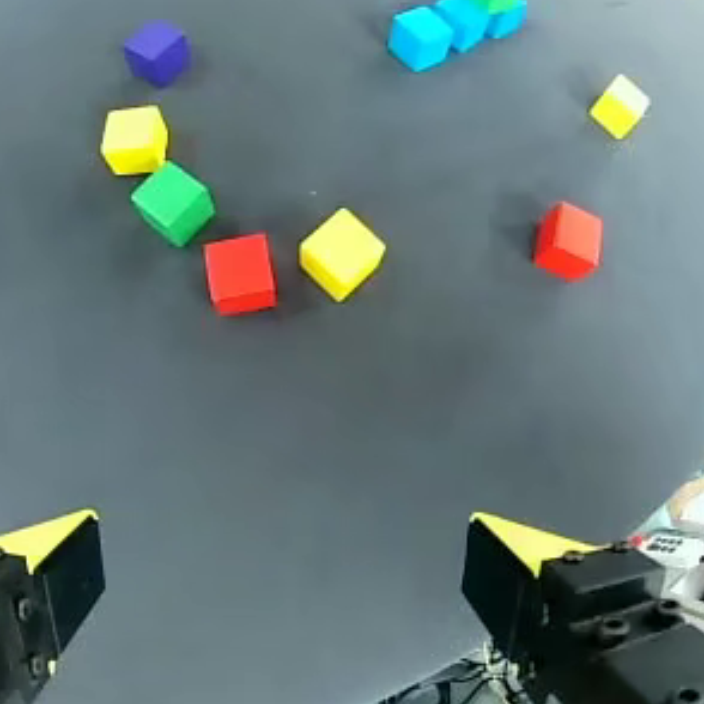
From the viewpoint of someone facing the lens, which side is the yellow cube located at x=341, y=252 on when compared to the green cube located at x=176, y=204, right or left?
left
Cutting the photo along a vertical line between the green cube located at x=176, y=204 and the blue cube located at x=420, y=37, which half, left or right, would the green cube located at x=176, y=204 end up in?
left
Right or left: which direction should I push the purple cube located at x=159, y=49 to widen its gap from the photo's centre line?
left
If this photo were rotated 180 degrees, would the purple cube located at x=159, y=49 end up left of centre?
no
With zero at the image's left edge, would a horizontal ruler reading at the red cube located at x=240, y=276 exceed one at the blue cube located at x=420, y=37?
no
